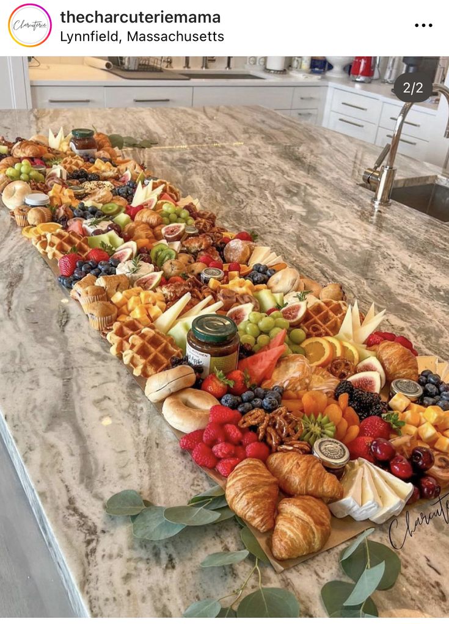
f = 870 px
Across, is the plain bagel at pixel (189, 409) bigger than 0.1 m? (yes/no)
No
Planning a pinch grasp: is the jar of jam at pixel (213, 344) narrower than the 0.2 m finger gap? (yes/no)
Yes
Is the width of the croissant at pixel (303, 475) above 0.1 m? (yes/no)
No
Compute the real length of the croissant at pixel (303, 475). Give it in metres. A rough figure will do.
Roughly 0.1 m
